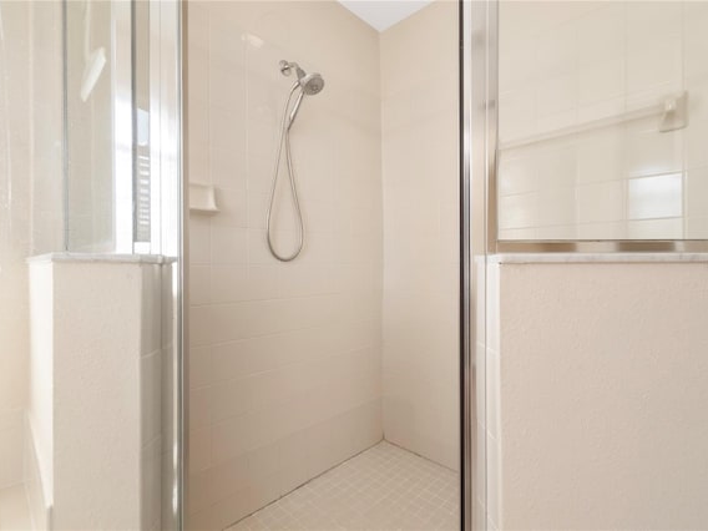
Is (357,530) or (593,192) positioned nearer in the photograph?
(593,192)

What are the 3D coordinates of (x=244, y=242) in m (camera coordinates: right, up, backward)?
(-0.39, 0.08, -1.21)

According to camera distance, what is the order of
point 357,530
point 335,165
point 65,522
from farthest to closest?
point 335,165 → point 357,530 → point 65,522

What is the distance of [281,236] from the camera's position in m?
1.32

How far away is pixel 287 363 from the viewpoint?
1342mm

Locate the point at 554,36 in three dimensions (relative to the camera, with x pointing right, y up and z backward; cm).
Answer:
(65, 74, -110)

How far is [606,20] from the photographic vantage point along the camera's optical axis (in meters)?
1.03

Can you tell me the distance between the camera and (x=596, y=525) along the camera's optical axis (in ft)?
1.78

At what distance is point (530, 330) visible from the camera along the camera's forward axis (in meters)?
0.55

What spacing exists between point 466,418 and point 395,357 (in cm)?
109

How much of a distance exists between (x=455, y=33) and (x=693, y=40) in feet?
2.87

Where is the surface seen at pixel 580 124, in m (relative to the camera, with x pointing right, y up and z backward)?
(0.69, 0.43, -1.04)

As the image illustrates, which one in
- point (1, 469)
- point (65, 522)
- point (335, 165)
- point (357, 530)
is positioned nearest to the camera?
point (65, 522)

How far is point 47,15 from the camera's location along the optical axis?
0.95 m

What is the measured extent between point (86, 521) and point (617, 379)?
0.95m

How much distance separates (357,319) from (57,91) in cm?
133

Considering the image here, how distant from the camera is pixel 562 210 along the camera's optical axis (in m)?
0.96

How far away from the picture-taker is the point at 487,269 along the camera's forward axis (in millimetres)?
595

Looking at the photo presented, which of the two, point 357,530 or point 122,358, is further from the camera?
point 357,530

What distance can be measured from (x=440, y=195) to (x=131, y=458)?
1385 millimetres

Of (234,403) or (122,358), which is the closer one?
(122,358)

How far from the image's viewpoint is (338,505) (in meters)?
1.25

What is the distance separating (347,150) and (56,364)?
1316 millimetres
